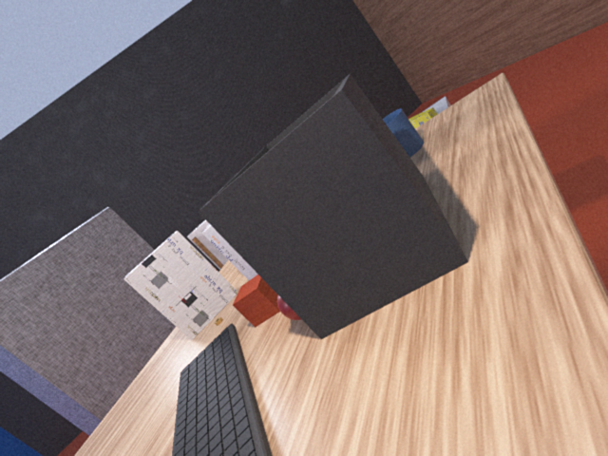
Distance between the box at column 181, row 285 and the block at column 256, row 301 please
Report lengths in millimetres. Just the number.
286

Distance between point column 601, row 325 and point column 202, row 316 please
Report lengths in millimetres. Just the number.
742

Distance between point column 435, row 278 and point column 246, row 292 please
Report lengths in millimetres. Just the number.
334

